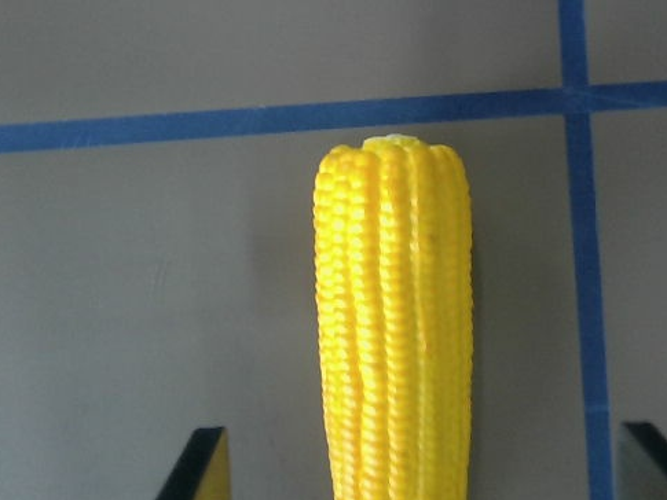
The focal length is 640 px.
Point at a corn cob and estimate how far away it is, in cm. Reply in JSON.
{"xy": [392, 346], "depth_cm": 19.5}
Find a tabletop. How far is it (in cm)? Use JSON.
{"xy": [116, 331], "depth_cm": 22.8}
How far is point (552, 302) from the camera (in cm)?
23.9
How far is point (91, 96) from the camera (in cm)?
22.3
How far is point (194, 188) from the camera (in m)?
0.227
